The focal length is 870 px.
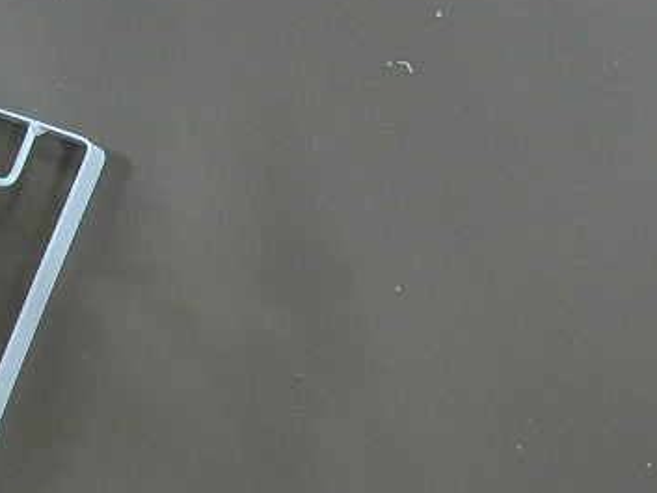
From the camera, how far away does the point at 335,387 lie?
1.090ft

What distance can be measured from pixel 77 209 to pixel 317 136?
9.9 cm

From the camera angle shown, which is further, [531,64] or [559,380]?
[531,64]

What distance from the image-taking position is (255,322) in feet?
1.118

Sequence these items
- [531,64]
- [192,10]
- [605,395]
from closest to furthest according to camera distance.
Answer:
[605,395]
[531,64]
[192,10]

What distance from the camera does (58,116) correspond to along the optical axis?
0.367 m

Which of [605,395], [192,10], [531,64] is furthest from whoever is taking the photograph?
[192,10]

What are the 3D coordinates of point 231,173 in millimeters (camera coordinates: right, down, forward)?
(-38, -29, 353)

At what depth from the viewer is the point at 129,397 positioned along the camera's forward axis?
1.125 ft

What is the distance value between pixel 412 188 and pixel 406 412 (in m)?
0.087

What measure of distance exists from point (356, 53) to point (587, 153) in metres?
0.102

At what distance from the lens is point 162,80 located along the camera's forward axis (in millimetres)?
363

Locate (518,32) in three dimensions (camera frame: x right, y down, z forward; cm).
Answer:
(7.7, -8.7, 34.5)

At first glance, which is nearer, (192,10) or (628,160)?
(628,160)

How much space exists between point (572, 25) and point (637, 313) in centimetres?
11.9

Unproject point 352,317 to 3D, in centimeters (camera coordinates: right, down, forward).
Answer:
(0.9, 2.7, 33.6)

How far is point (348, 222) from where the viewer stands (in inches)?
13.47

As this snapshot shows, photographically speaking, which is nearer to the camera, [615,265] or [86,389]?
[615,265]

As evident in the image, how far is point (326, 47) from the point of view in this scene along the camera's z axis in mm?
356

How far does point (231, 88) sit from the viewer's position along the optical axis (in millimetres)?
359

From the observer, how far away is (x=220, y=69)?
1.184 ft

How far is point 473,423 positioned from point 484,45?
15.0cm

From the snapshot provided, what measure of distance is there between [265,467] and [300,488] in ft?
0.051
